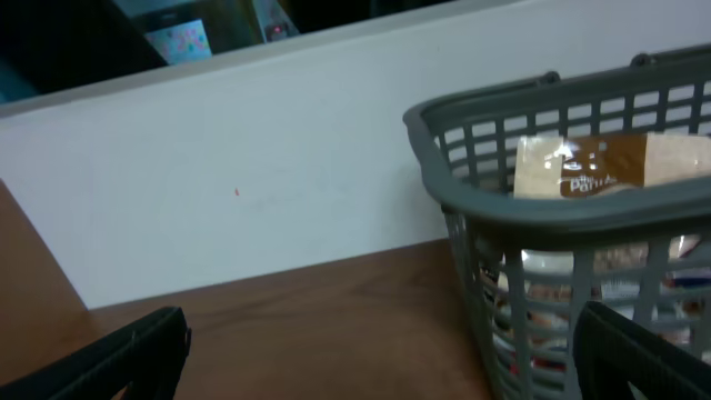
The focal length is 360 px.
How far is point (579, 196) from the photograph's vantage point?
35.6 cm

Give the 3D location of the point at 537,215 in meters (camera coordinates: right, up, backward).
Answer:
(0.083, -0.007, -0.166)

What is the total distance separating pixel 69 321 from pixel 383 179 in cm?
62.0

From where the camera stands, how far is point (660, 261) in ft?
0.614

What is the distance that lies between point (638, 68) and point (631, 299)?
13.34 inches

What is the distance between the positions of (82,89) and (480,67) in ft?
2.016

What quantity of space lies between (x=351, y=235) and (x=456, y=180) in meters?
0.449

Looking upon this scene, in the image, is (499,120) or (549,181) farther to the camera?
(499,120)

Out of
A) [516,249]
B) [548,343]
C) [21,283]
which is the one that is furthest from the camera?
[21,283]

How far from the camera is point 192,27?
54.5 centimetres

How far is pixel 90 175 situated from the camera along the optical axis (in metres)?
0.575

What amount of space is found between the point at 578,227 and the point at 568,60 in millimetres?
501

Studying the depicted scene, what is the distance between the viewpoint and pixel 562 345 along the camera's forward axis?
0.771 ft

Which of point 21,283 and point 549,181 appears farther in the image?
point 21,283

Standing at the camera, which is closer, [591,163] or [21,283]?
[591,163]

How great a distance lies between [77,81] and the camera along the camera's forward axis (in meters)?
0.560

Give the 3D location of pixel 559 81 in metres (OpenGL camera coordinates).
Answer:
(0.235, 0.138, -0.417)

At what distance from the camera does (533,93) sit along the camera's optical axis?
41.8cm

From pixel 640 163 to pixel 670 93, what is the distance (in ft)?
0.643

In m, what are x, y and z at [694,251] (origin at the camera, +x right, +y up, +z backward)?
(0.175, -0.027, -0.185)

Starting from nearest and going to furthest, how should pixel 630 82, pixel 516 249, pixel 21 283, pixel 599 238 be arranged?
pixel 599 238
pixel 516 249
pixel 630 82
pixel 21 283

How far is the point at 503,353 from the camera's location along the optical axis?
260mm

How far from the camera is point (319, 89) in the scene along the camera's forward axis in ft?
1.787
